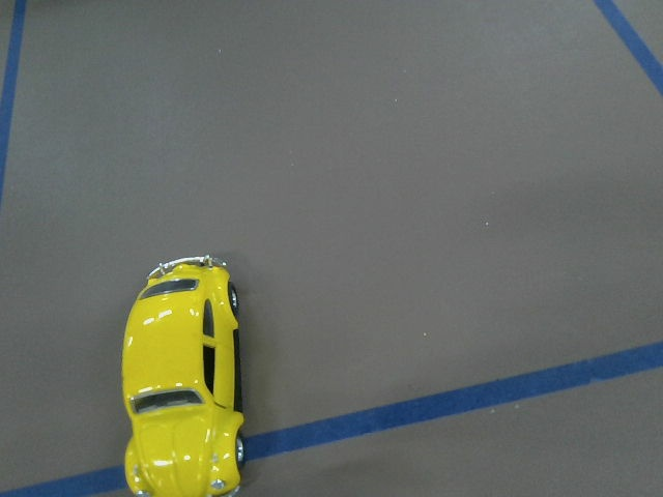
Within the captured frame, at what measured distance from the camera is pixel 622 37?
0.28m

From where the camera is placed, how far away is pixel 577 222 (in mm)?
237

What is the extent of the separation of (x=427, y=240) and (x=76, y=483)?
200 millimetres

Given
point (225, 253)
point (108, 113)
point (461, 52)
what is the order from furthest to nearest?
point (108, 113) > point (461, 52) > point (225, 253)

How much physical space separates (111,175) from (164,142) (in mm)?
38

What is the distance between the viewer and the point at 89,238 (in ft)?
0.90

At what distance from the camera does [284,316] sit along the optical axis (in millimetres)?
238

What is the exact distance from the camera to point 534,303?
22.2 cm

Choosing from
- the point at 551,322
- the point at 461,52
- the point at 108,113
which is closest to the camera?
the point at 551,322

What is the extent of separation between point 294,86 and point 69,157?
15.0 cm

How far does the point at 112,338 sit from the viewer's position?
0.24 m

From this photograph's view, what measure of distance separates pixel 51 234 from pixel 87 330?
6.9 cm

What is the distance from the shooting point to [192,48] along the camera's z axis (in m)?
0.33

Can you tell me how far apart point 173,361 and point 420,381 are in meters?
0.11

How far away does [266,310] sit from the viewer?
24.0cm

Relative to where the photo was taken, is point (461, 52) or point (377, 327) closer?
point (377, 327)

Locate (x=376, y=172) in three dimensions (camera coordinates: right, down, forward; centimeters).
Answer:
(2.5, -4.1, 26.6)

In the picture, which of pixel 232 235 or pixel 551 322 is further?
pixel 232 235

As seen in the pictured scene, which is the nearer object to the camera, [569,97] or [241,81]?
[569,97]

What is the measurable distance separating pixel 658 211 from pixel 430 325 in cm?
12.6

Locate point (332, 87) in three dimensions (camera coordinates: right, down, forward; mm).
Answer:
(0, -99, 297)

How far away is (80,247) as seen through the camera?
27.2cm

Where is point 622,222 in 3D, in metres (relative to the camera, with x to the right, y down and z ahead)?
(0.142, -0.012, 0.233)
